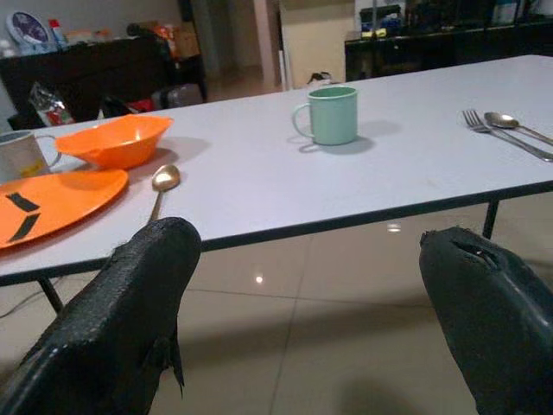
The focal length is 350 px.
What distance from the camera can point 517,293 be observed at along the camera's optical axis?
65mm

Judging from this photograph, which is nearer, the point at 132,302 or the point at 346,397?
the point at 132,302

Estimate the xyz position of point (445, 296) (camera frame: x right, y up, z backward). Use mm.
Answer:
(41, -22, -86)

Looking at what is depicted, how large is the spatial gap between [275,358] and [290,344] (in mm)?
61

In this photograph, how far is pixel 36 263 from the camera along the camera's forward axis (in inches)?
14.55

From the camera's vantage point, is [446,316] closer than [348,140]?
Yes

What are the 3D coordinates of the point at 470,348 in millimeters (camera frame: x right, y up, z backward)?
(42, -31, -76)

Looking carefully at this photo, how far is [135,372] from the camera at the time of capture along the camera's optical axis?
65 millimetres

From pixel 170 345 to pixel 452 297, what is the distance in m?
0.067

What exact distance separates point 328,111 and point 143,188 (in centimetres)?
29.8

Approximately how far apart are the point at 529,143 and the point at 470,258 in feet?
1.587

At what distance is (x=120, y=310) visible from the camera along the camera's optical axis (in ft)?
0.199

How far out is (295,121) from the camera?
2.081 ft

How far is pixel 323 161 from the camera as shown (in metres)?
0.493

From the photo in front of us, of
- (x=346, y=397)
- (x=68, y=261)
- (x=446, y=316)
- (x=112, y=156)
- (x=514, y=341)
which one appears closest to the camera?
(x=514, y=341)

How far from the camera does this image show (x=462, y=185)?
392mm

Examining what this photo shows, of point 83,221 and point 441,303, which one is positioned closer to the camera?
point 441,303

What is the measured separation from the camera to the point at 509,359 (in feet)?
0.212

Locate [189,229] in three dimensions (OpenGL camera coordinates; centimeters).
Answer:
(-2.5, -0.6, -9.7)

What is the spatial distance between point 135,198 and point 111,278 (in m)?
0.433

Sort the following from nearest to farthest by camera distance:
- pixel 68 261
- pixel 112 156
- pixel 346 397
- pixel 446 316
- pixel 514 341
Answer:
pixel 514 341
pixel 446 316
pixel 68 261
pixel 112 156
pixel 346 397

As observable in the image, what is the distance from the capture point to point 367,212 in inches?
14.64

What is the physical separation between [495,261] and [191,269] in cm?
7.3
